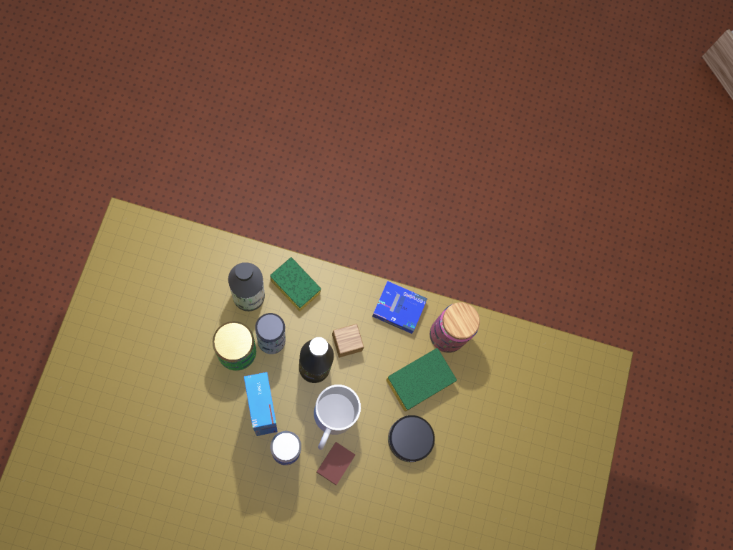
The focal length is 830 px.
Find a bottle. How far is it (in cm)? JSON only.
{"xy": [247, 286], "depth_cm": 146.6}
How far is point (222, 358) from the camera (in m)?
1.472
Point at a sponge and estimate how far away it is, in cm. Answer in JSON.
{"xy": [421, 379], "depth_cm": 156.5}
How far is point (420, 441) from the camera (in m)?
1.538
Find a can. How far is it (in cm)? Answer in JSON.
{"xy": [270, 333], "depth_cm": 146.5}
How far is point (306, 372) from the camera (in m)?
1.491
